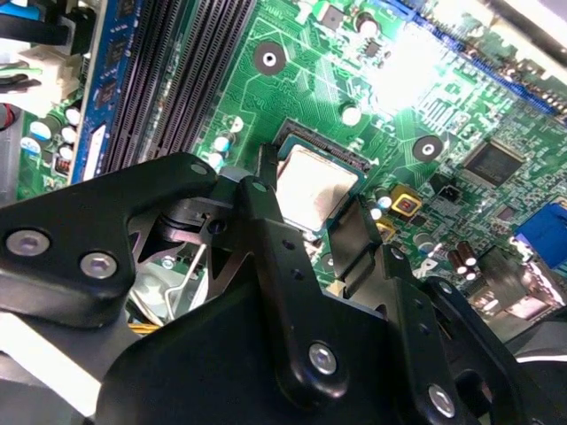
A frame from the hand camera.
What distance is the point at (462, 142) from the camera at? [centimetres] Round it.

~15 centimetres

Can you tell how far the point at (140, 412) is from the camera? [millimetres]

~49 millimetres

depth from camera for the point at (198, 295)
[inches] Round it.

~8 inches

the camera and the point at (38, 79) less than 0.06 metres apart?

Nope

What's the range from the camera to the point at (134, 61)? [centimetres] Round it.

~12 centimetres

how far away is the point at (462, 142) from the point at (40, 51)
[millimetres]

~161 millimetres

